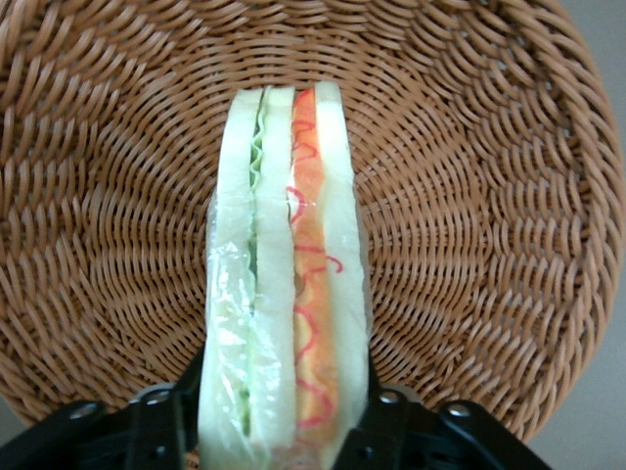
What depth does the camera see the sandwich near (284, 245) at in millimetres? Format: JSON
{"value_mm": 126}

Which is the more faraway one, the surface at (179, 18) or the surface at (139, 181)? Format: JSON
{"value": "surface at (139, 181)"}

Compute the norm of the vector from the surface at (139, 181) to the sandwich near (284, 245). [millimetres] Format: JSON
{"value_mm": 109}

Which object, the surface at (442, 212) or the surface at (250, 95), has more distance to the camera? Format: JSON
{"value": "surface at (442, 212)"}

Can you tell if the surface at (181, 142) is more than 100 mm away from the camera? Format: JSON
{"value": true}

